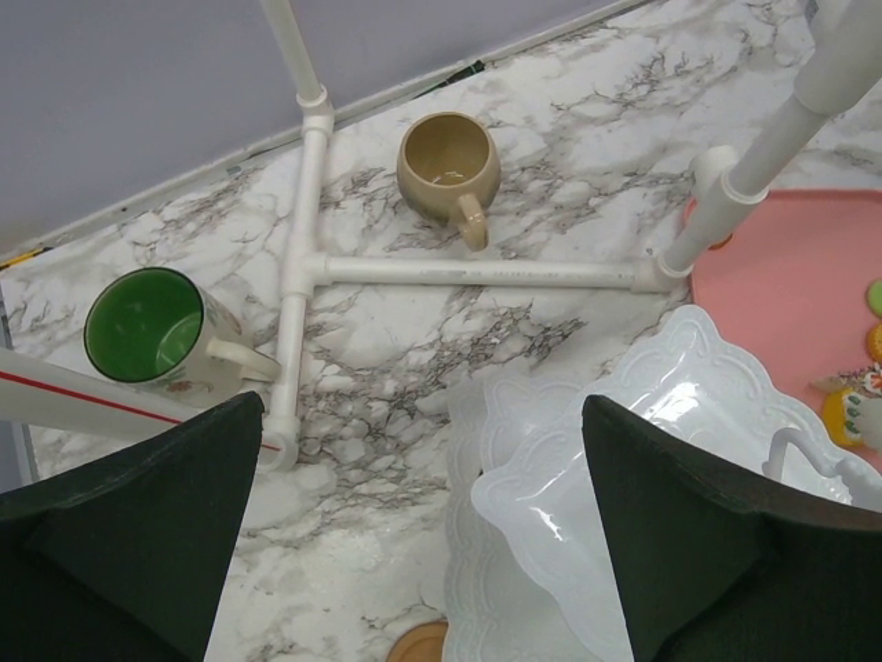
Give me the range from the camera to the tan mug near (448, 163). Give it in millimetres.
548 millimetres
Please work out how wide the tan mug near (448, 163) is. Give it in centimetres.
9.7 centimetres
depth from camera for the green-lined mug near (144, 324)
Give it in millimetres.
485 millimetres
